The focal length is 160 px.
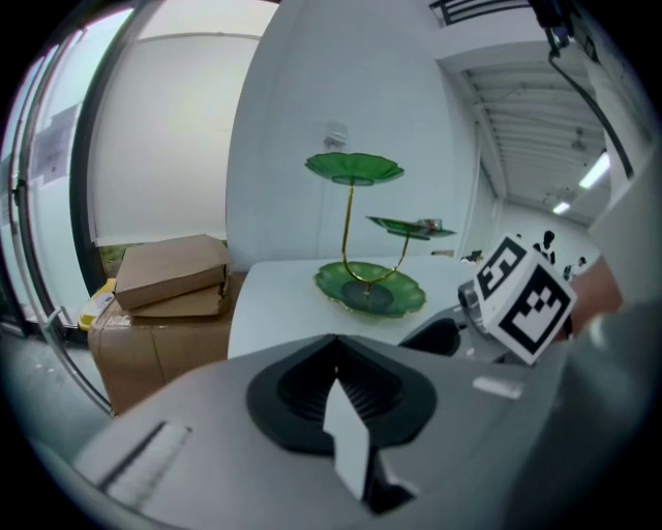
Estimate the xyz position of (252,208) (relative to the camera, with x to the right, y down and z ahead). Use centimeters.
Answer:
(-26.2, -17.0, 46.8)

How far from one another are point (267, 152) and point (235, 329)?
52.2cm

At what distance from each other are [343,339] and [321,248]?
1.912 ft

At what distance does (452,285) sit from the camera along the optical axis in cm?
49.1

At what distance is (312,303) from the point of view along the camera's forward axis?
320 millimetres

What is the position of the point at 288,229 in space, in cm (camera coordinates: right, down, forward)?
(-16.7, -11.6, 56.7)

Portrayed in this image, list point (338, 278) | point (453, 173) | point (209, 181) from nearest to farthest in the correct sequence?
point (338, 278), point (209, 181), point (453, 173)

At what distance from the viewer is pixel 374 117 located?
1.876ft

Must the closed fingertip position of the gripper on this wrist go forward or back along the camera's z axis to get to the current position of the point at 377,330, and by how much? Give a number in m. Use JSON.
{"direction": "forward", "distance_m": 0.150}

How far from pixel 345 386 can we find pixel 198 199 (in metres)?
0.925

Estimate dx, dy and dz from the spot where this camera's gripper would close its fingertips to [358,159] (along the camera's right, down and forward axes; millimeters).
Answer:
(27, -190, 80)

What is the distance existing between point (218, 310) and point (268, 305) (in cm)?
11.4

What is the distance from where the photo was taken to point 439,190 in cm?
100.5

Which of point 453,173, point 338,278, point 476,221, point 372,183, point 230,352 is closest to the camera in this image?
point 230,352

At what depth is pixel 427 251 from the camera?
1.161 metres

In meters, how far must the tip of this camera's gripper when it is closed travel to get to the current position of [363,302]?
0.217

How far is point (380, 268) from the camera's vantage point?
1.430 ft

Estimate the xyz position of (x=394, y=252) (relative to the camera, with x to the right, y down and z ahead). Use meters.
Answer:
(0.383, -0.049, 0.925)

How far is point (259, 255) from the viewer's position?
1.766 feet

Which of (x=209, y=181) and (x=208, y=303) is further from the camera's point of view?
(x=209, y=181)

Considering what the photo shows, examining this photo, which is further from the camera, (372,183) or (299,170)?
(299,170)

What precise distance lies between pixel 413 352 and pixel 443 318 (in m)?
0.141

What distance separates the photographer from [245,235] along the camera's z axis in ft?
1.578

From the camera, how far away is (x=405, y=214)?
0.875 m

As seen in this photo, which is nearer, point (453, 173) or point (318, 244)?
point (318, 244)

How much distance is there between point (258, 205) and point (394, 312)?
0.505 meters

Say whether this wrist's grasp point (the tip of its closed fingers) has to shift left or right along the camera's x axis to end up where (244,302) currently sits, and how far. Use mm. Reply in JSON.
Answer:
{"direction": "left", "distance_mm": 187}
